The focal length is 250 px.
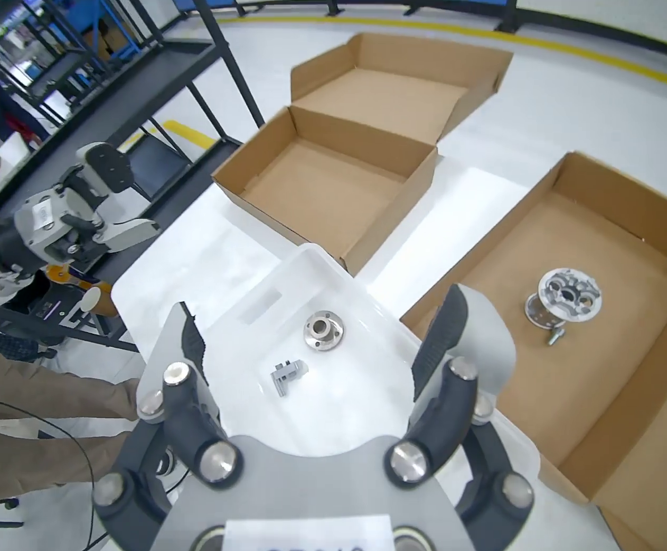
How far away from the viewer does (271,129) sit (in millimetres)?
479

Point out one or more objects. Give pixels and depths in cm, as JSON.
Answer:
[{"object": "flange", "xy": [323, 329], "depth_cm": 34.6}]

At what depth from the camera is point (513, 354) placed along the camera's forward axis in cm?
7.7

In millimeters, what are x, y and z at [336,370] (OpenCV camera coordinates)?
(2, 124, 327)

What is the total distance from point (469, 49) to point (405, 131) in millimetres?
210

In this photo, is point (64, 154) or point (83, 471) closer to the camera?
point (64, 154)

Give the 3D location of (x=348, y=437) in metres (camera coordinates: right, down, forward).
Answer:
(0.017, 0.189, 0.294)

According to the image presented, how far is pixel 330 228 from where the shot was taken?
1.360 feet

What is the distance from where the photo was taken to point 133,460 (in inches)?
2.54

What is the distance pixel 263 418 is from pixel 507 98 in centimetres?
166.6

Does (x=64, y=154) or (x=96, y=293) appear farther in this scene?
(x=96, y=293)

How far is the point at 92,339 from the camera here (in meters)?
0.72

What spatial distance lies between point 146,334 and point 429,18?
2221 millimetres

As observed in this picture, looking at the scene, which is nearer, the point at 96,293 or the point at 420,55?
the point at 420,55

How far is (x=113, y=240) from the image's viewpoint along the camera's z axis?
8.91 inches

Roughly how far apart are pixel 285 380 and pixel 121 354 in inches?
59.32

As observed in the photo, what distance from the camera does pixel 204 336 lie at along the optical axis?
29.6cm

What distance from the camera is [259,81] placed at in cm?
169.5
